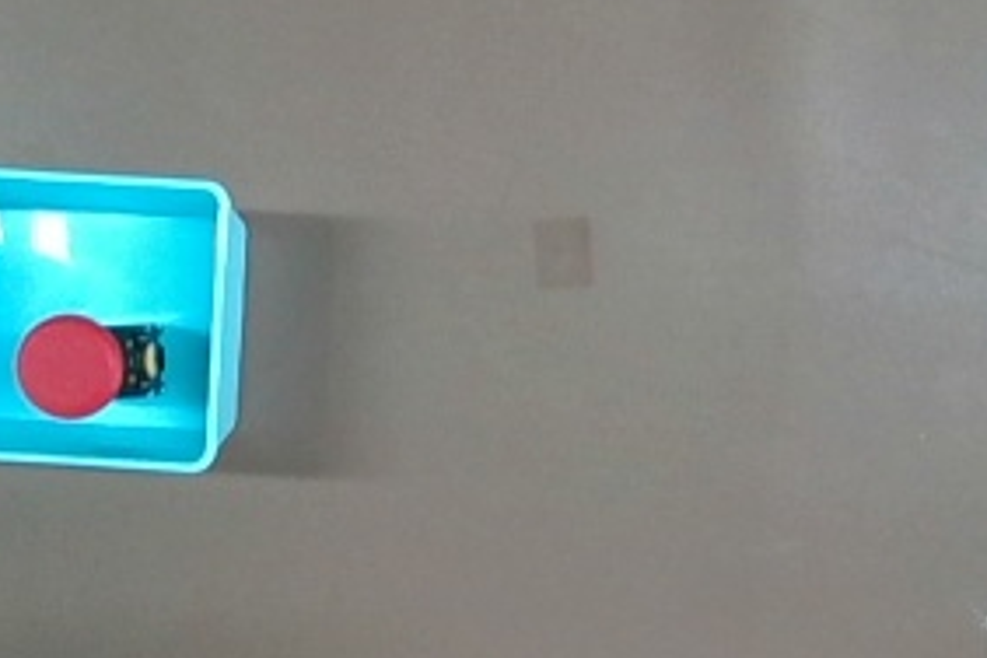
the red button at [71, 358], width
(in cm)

4cm wide.

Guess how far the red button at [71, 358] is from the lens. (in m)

It's roughly 0.49m from the lens.

